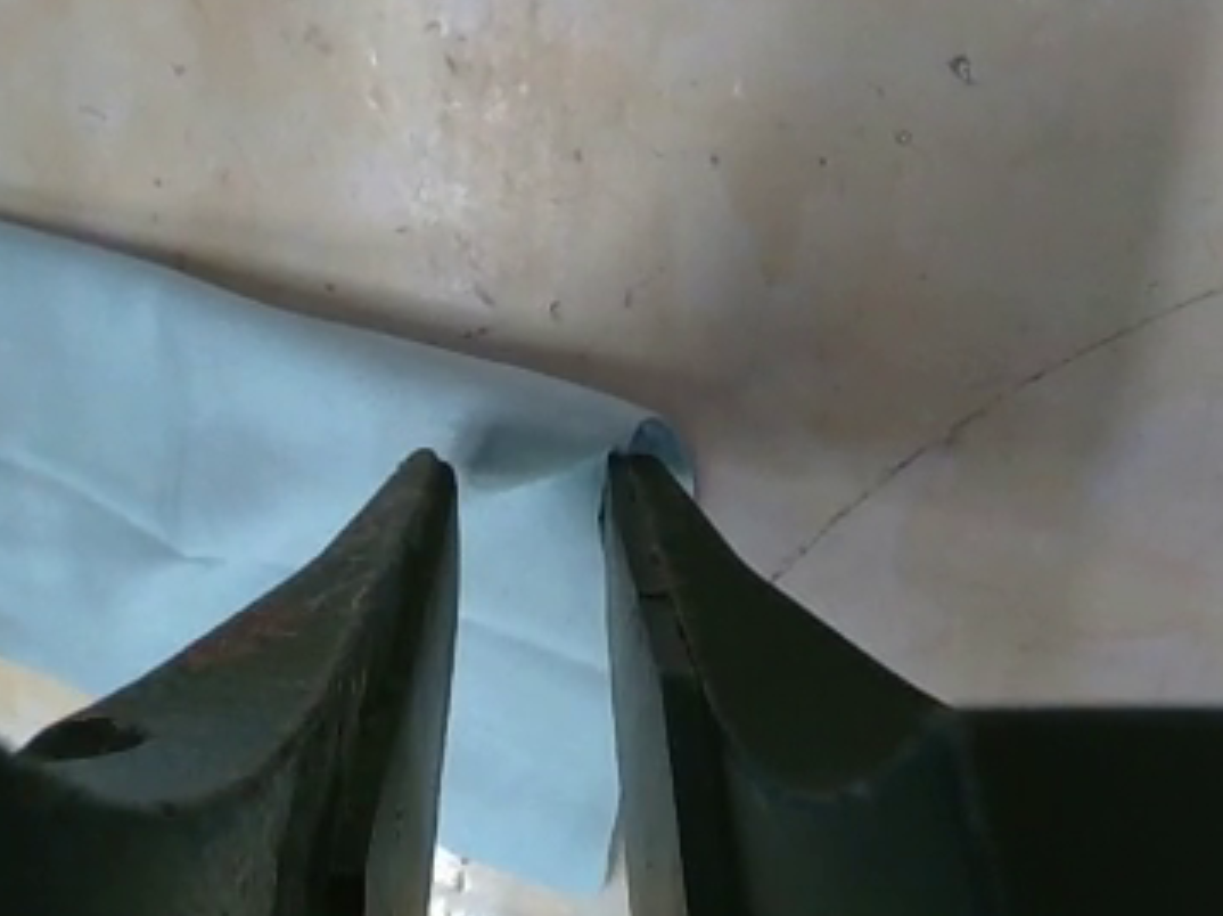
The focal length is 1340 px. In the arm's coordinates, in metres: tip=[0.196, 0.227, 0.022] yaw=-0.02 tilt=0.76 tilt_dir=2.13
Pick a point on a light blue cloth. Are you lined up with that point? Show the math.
Light blue cloth: at (134, 446)
Going straight down, the gripper lands at: (570, 453)
Error right in the picture ≈ -0.072 m
Error up in the picture ≈ -0.013 m
Picture right, in the arm's axes = (cos(yaw), sin(yaw)) = (cos(-0.02), sin(-0.02)) = (1.000, -0.020)
Picture up, in the arm's axes = (-sin(yaw), cos(yaw)) = (0.020, 1.000)
Move = error right × picture right + error up × picture up = -0.072 × (1.000, -0.020) + (-0.013) × (0.020, 1.000) = (-0.072, -0.012) m
Target = tip + move = (0.196, 0.227) + (-0.072, -0.012) = (0.124, 0.215) m
Length of the move = √((-0.072)² + (-0.012)²) = 0.073 m
Lined up (within 0.02 m)? 0.073 ≥ 0.02, so no
